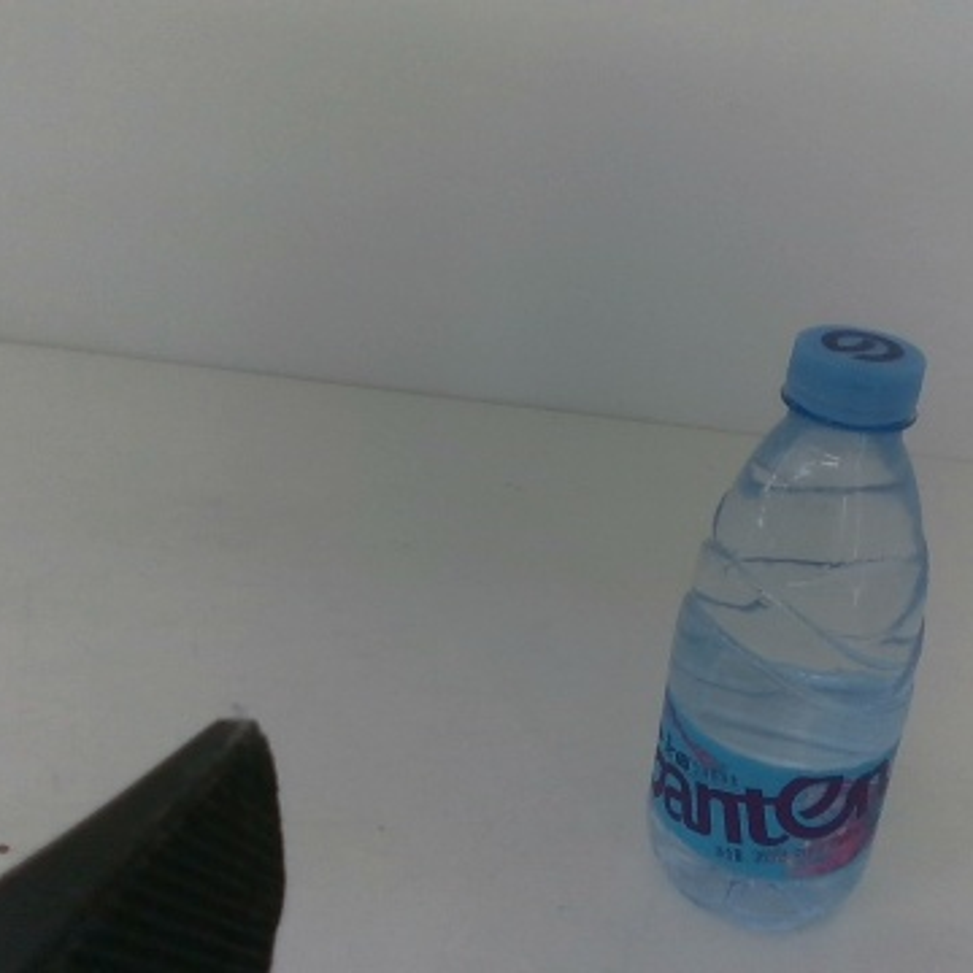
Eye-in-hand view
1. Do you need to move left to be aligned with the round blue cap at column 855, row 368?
Nope.
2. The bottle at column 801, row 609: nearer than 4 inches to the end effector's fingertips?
Nope.
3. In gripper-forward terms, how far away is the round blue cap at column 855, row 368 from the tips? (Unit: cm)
17 centimeters.
